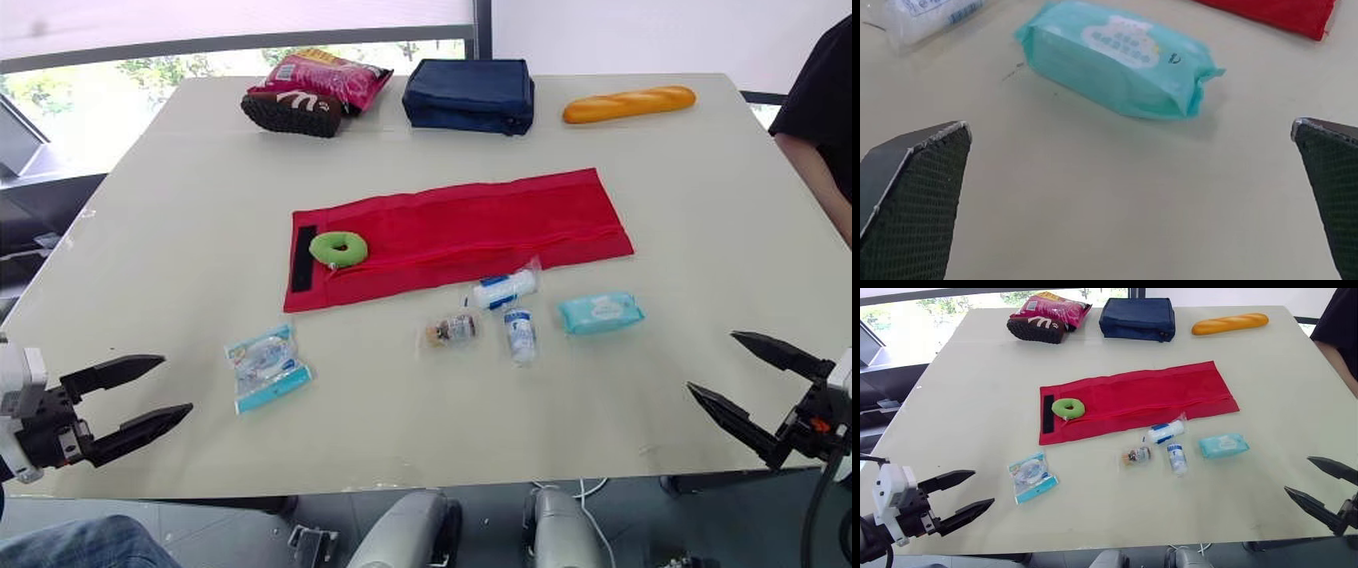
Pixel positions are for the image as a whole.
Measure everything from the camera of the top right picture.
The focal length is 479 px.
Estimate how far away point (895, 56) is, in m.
0.259
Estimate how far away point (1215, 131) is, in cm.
22.6
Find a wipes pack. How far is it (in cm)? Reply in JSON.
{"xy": [1117, 59], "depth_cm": 22.9}
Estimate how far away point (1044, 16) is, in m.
0.246
